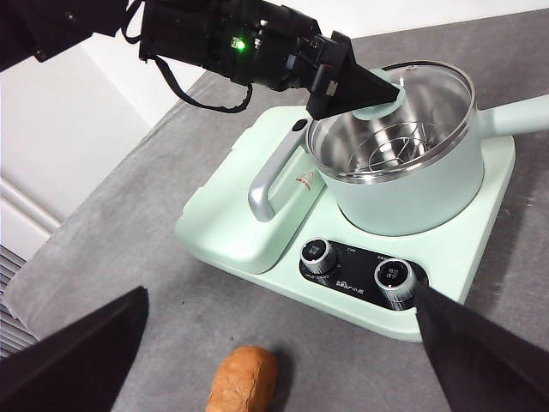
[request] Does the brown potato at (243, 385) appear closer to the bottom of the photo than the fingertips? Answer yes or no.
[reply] Yes.
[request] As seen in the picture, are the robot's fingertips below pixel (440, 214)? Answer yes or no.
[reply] Yes.
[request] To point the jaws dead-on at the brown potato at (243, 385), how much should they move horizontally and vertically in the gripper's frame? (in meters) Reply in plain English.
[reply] To line the gripper up with the brown potato at (243, 385) in its own frame, it should move 0.037 m to the left and 0.220 m down.
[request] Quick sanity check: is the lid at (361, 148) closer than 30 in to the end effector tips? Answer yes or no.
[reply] yes
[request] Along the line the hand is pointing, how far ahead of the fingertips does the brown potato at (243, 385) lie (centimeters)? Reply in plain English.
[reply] The along-axis distance from the fingertips to the brown potato at (243, 385) works out to 17.6 cm.
